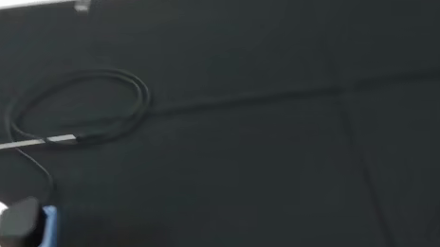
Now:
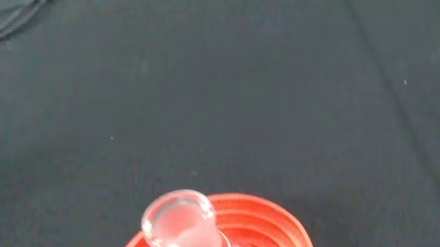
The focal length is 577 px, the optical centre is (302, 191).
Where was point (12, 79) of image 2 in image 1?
[118, 173]
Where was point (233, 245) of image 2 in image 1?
out of view
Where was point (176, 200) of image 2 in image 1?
out of view
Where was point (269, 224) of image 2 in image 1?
out of view
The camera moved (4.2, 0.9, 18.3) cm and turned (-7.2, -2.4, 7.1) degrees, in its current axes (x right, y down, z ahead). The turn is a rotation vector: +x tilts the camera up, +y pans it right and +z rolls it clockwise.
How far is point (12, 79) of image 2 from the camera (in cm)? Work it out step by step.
Same point in image 1: (118, 173)
Lens distortion: small
With the camera's turn undone = (118, 173) rotated by (7.2, 2.4, -7.1) degrees = (137, 122)
Shift in x = 137 - 12 = 125 px
Pixels from centre = 137 - 302 = -165 px
Depth = (focal length × move right - pixels from centre × move ahead) / shift = (577 × 4.2 - (-165) × 18.3) / 125 = (2423.4 - (-3019.5)) / 125 = 5442.9 / 125 = 43.5 cm
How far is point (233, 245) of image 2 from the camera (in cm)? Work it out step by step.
Same point in image 1: out of view, so can't triangulate
Depth by eye ≈ 24.6 cm
